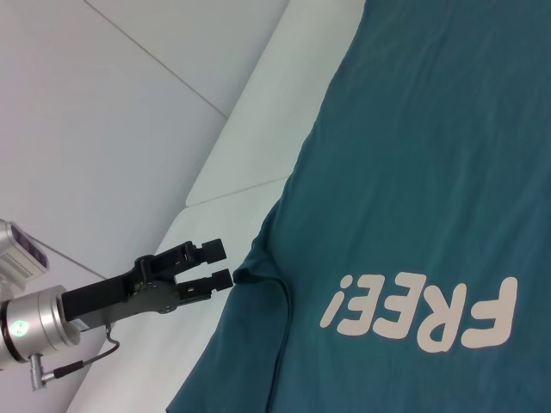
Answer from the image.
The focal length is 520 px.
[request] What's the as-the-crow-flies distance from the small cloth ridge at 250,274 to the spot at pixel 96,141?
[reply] Around 47.7 cm.
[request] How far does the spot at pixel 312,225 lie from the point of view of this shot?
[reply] Around 54.9 cm.
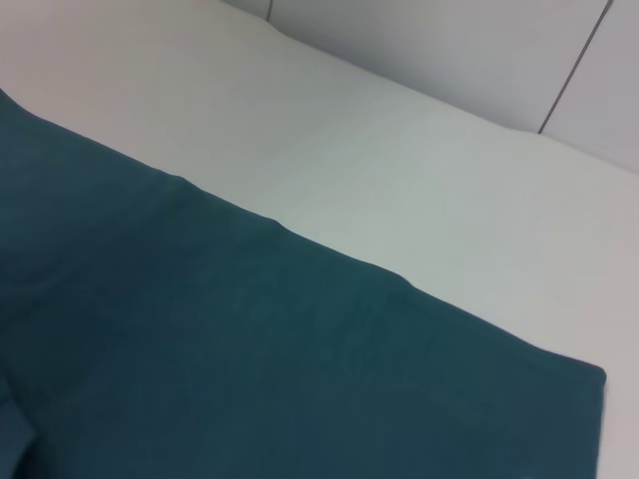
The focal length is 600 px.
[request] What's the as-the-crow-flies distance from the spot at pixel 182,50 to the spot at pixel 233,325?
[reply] Around 42.5 cm.
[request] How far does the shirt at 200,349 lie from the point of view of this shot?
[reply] Around 36.0 cm.
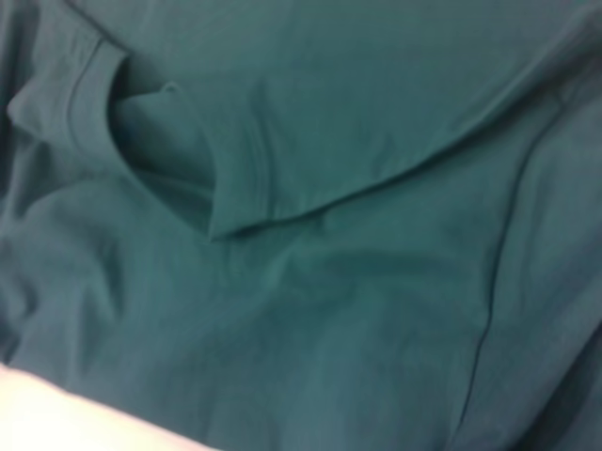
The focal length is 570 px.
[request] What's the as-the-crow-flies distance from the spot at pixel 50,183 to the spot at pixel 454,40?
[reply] Around 26.2 cm.
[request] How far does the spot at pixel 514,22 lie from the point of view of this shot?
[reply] Around 24.2 cm.
